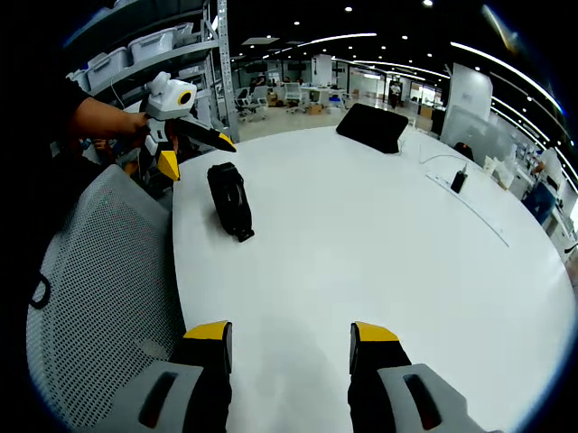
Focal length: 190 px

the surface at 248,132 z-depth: 2835 mm
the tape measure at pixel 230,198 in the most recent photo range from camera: 249 mm
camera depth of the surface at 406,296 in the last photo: 187 mm
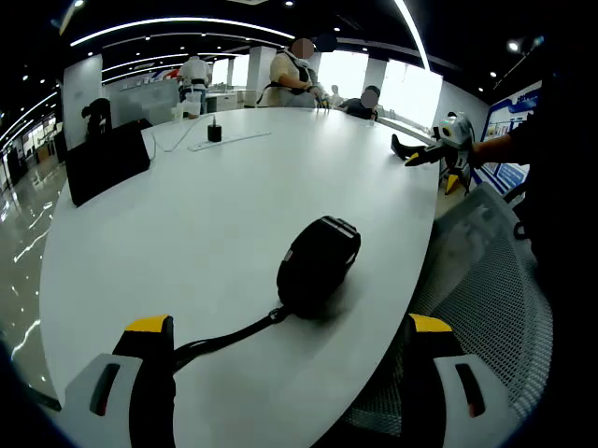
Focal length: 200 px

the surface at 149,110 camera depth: 756 mm
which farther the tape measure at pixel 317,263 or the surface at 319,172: the surface at 319,172
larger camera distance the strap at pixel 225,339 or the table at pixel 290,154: the table
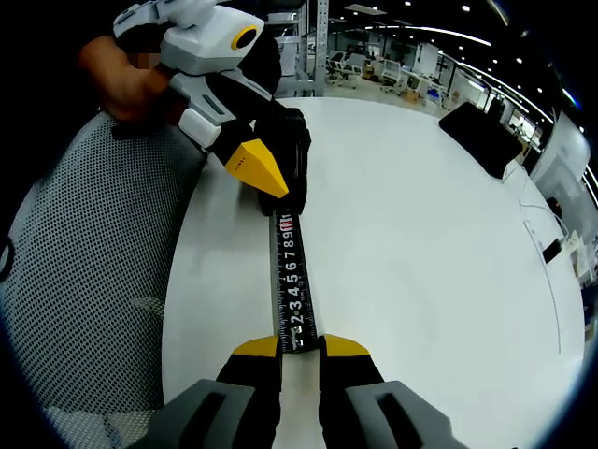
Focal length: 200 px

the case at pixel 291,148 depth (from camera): 147 mm
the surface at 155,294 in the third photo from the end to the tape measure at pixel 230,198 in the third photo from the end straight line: 170 mm
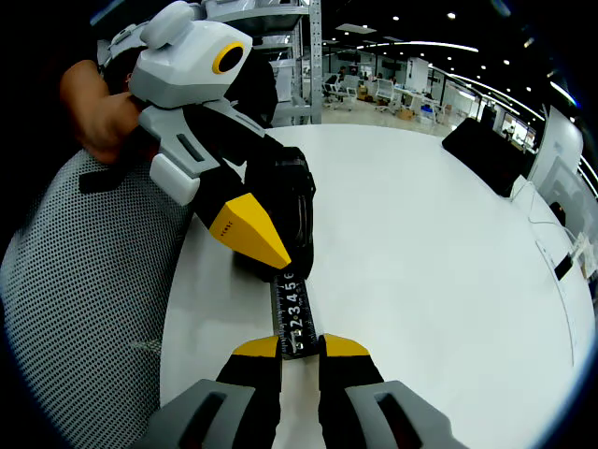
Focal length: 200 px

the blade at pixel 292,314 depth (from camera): 119 mm
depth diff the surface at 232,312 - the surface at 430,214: -69 mm
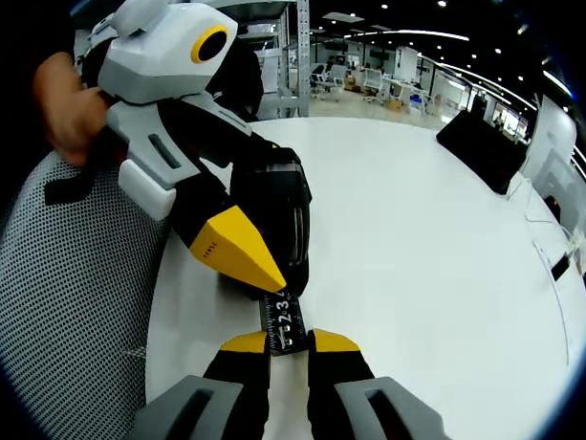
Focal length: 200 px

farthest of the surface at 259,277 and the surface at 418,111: the surface at 418,111
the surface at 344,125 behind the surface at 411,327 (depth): 275 mm
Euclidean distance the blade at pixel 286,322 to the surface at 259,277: 38 mm
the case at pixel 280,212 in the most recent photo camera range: 98 mm
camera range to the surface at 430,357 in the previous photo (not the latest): 107 mm
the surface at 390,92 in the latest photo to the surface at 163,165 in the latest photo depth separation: 3223 mm
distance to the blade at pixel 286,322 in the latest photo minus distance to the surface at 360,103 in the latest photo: -3149 mm
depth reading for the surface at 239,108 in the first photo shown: 3776 mm
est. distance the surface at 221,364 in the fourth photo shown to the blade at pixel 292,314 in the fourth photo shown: 68 mm
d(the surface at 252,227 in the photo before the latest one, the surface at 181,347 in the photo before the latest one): 114 mm
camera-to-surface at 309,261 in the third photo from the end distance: 160 mm
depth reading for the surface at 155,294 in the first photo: 196 mm
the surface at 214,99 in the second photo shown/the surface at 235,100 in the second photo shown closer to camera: the surface at 214,99 in the second photo shown
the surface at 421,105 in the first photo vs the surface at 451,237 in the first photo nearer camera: the surface at 451,237 in the first photo
